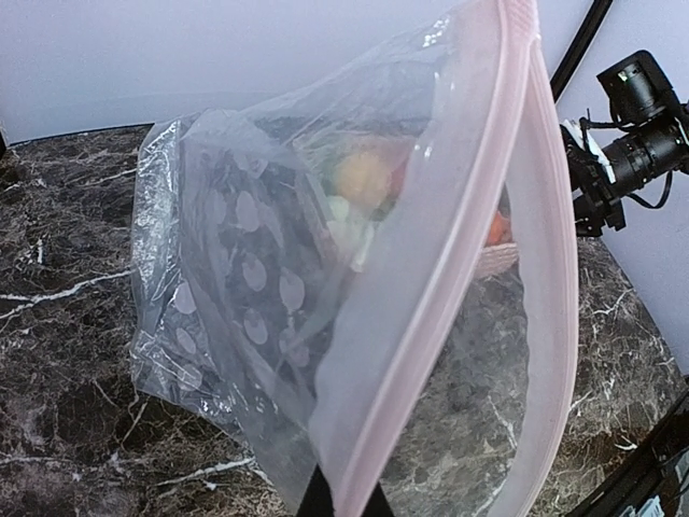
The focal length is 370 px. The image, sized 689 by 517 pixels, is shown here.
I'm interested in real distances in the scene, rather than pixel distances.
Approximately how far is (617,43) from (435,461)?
921 millimetres

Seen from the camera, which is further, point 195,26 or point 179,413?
point 195,26

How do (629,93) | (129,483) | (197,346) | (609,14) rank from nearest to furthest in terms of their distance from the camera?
(129,483) → (197,346) → (629,93) → (609,14)

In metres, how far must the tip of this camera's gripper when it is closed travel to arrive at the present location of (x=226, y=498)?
0.240

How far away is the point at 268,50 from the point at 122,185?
12.45 inches

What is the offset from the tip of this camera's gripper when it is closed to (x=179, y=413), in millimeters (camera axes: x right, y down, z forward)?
(-143, 83, 201)

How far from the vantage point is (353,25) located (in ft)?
1.761

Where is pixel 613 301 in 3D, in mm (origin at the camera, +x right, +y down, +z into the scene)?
(502, 74, 535)

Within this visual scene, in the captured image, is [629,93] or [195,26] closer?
[629,93]

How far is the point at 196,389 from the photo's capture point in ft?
0.755

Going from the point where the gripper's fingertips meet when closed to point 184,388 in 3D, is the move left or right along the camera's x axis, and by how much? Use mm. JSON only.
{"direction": "left", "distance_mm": 107}

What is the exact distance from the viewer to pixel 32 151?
0.437 meters

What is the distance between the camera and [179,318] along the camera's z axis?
23.2cm

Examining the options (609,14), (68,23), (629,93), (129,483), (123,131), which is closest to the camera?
(129,483)

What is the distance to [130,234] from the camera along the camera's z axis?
1.296 feet

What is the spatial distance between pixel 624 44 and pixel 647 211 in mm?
386

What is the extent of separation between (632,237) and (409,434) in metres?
0.663

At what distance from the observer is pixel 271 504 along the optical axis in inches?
10.37

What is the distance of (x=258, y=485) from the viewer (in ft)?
0.891

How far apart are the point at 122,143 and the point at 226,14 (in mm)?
255

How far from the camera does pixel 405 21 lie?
553mm

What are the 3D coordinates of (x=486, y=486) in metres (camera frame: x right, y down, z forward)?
(0.153, 0.229, 0.305)

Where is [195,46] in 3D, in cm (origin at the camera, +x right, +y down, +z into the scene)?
(-21.9, -33.4, 48.4)

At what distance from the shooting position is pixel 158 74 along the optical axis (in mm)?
497

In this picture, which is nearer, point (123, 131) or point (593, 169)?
point (593, 169)

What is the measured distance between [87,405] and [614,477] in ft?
2.010

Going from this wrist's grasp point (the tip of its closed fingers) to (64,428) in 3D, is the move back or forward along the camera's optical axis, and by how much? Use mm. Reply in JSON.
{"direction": "forward", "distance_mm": 157}
